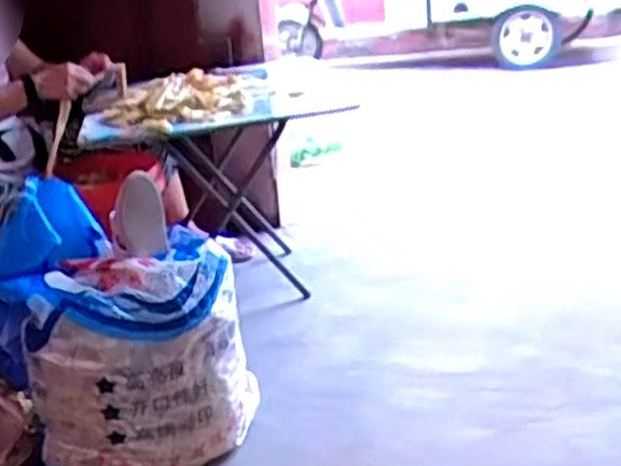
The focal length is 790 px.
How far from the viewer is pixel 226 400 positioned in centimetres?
132.1

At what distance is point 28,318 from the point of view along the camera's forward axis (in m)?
1.204

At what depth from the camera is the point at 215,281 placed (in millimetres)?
1273

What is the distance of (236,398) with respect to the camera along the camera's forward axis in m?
1.351

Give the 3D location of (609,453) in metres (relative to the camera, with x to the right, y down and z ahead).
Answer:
(0.498, 0.367, 1.327)

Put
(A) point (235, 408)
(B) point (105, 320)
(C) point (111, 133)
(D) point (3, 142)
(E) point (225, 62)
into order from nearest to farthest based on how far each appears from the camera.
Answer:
(B) point (105, 320), (A) point (235, 408), (C) point (111, 133), (D) point (3, 142), (E) point (225, 62)

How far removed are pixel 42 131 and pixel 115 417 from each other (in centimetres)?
101.2

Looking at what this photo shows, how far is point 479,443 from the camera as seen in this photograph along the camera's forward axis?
1.361m

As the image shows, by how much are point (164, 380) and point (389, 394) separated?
47.6cm

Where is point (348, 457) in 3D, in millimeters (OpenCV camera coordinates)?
(65, 380, 1332)

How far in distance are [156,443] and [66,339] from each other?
230 mm

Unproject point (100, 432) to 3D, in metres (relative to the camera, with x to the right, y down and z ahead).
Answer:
(-0.332, 0.315, 1.236)

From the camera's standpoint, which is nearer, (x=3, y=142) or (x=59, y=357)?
(x=59, y=357)

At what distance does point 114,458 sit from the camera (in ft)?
4.130

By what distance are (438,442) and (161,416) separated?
479 mm

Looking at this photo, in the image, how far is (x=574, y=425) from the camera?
1.395 m

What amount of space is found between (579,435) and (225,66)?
4.141ft

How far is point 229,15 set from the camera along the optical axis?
2.237 meters

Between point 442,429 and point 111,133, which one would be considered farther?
point 111,133

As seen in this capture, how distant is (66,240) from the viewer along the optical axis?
1.351 metres

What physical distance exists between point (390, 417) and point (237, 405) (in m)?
0.284

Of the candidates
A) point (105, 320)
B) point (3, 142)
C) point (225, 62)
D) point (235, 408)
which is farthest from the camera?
point (225, 62)

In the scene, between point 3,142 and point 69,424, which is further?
point 3,142
